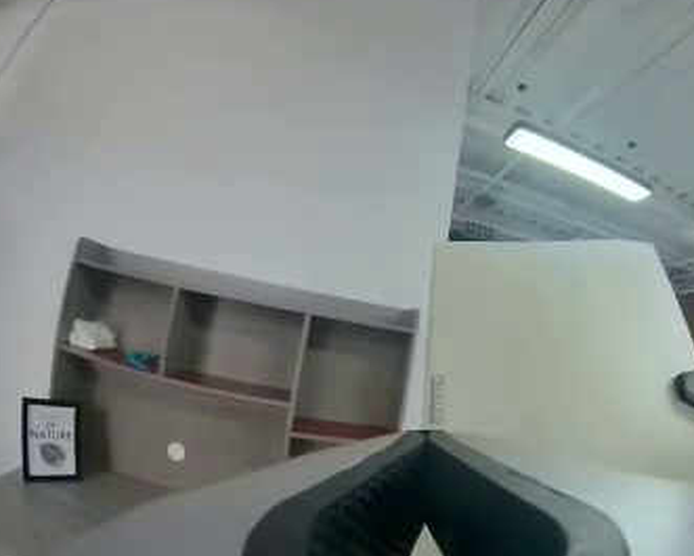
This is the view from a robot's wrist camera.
Query: Depth of point (237, 187) from the viewer?
A. 0.89 meters
B. 1.26 meters
Result: A
Query: I'd like to know the distance between point (237, 187) and point (393, 122).
A. 0.32 meters
B. 0.52 meters
C. 0.20 meters
Result: B
Query: How far is point (560, 70) from me, looking through this camera?
A. 1.36 meters
B. 2.76 meters
Result: A
Query: Of point (575, 95) and point (393, 122), which has the smaller depth?
A. point (575, 95)
B. point (393, 122)
Result: B
Query: Which one's further back, point (567, 126) or point (447, 91)?
A. point (567, 126)
B. point (447, 91)
Result: A
Query: What distance is point (506, 183) from the camera at?
A. 3.83 meters
B. 1.50 meters
C. 2.39 meters
Result: C
Query: Work out how far point (575, 95) is from point (447, 91).
A. 0.60 meters
B. 0.87 meters
C. 1.26 meters
Result: C
